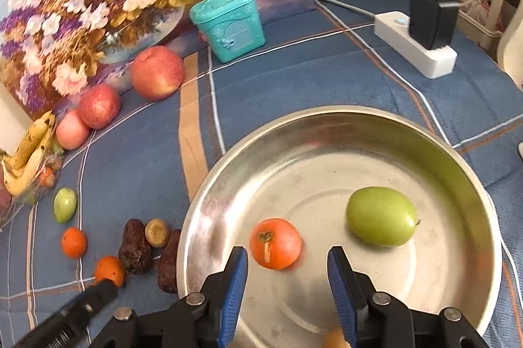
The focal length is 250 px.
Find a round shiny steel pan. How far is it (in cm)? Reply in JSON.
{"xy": [366, 113], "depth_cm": 18.4}
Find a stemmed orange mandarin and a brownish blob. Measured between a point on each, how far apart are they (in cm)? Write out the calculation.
Stemmed orange mandarin: at (274, 243), depth ≈ 15.9 cm
Brownish blob: at (336, 345), depth ≈ 14.0 cm
Offset across the image ≈ 8.2 cm
Depth offset = 15.9 - 14.0 = 1.9 cm
Distance = √(offset across the image² + depth offset²) = √(8.2² + 1.9²) = 8.4 cm
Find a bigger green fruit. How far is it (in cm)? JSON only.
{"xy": [381, 216], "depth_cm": 15.4}
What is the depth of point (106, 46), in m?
0.27
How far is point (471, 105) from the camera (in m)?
0.20
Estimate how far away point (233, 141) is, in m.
0.23
